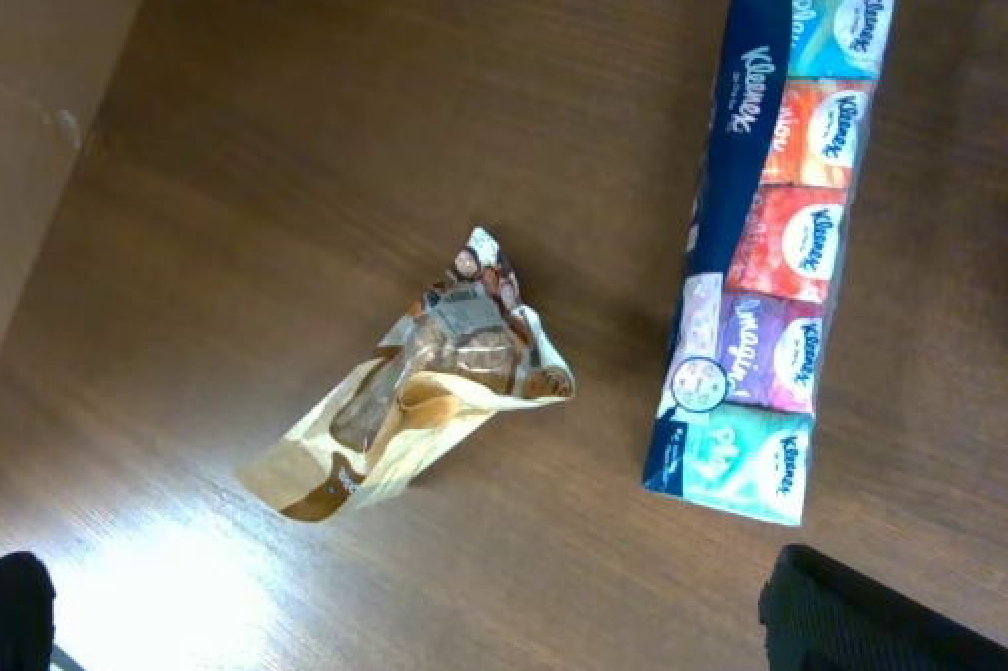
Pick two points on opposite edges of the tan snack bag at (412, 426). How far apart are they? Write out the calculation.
Physical span ~ 17.4 cm
Endpoints: (323, 517), (528, 308)
Span in pixels = sqrt((528 - 323)**2 + (517 - 308)**2) = 293 px
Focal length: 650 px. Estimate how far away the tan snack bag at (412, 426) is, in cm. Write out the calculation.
Distance = focal length * physical span / span in pixels = 650 * 17.4 / 293 = 38.6 cm
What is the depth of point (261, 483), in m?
0.400
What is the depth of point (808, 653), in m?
0.081
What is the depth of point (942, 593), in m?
0.324
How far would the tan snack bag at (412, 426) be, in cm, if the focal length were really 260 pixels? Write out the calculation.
Distance = focal length * physical span / span in pixels = 260 * 17.4 / 293 = 15.4 cm
